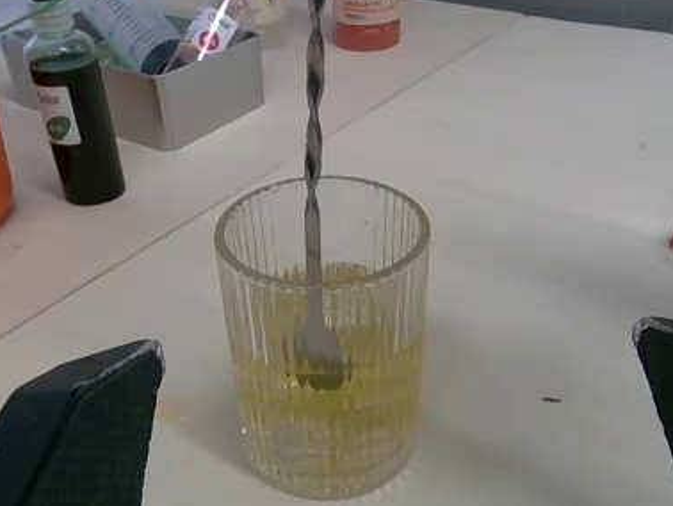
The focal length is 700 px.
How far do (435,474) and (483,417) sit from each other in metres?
0.04

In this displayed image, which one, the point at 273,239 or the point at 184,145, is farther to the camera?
the point at 184,145

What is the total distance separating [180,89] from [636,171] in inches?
11.89

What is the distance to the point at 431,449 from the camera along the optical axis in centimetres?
26.3

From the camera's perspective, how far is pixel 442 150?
482mm

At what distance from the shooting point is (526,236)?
38.5cm

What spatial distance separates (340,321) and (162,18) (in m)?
0.42

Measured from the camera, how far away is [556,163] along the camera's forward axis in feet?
1.50

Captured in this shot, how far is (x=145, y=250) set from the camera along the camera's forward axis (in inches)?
15.36

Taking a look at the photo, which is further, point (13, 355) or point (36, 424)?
point (13, 355)

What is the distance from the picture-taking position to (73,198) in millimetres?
426

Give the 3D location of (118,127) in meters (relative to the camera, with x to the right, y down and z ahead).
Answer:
(-0.155, -0.089, 0.503)

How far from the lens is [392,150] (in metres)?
0.48

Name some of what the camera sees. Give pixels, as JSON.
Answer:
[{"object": "long spoon", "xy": [314, 109]}]

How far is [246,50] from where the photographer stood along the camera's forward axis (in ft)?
1.72

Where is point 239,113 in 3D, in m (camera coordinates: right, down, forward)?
(-0.073, -0.104, 0.532)

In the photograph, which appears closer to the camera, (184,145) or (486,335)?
(486,335)
